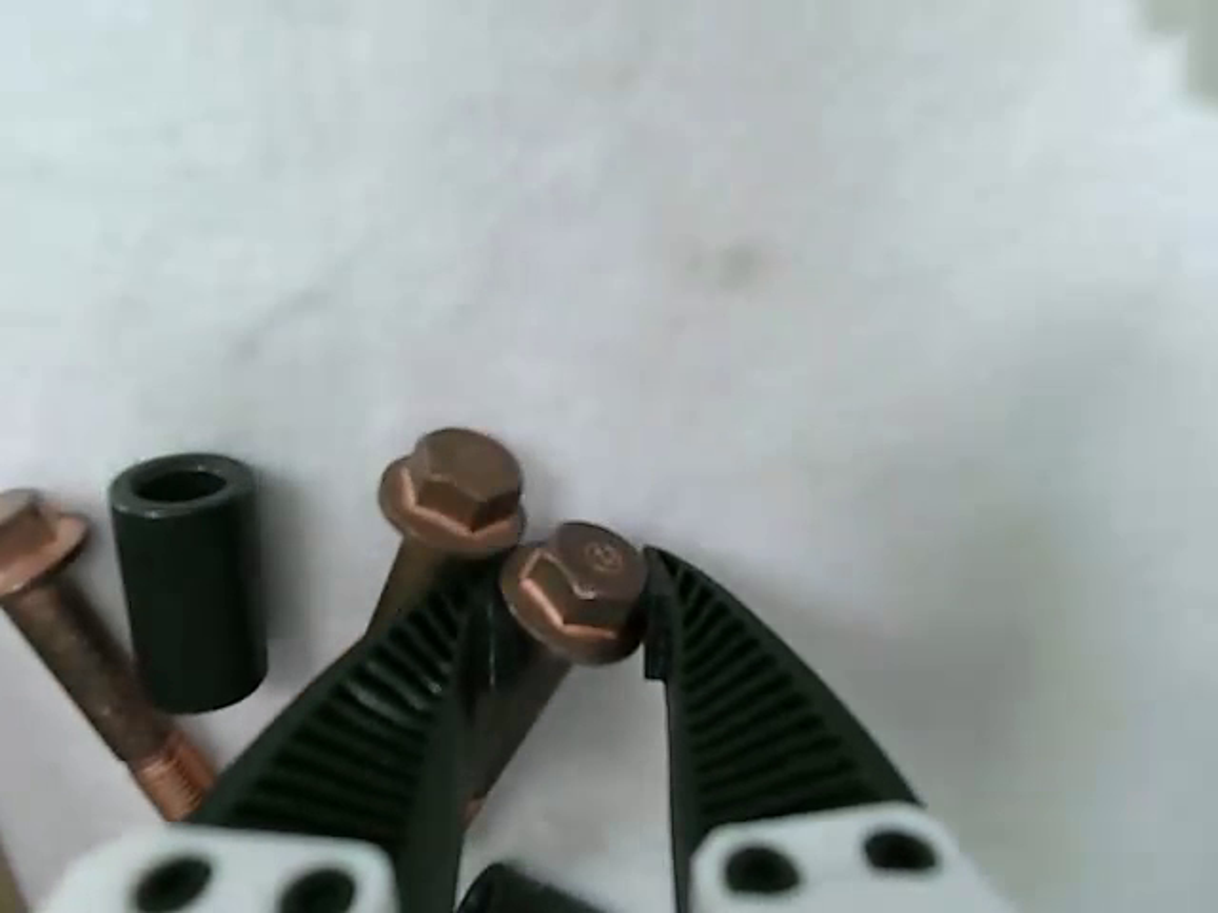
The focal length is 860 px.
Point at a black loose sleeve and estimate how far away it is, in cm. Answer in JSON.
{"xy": [185, 582], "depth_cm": 12.8}
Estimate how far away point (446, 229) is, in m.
0.128
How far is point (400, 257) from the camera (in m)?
0.130
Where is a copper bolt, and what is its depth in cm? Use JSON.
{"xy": [571, 605], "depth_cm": 11.7}
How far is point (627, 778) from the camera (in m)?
0.165
